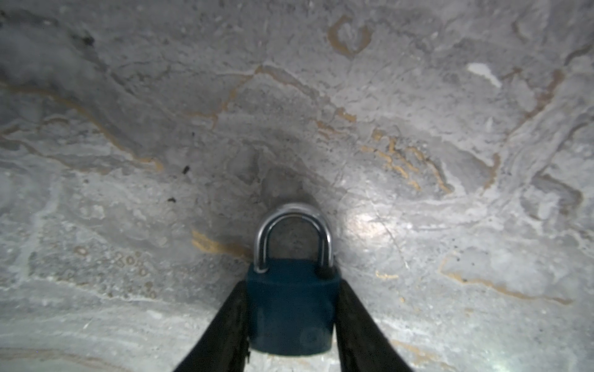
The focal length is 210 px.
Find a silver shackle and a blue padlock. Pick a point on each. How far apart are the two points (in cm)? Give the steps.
Silver shackle: pixel (291, 210), depth ≈ 8.2 cm
Blue padlock: pixel (291, 287), depth ≈ 7.9 cm
Difference across the image ≈ 2.7 cm
Depth difference = 8.2 - 7.9 = 0.3 cm
Total distance = √(difference across the image² + depth difference²) = √(2.7² + 0.3²) = 2.7 cm
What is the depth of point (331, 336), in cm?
8.4
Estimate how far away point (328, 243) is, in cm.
8.3
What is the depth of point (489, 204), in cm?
8.7
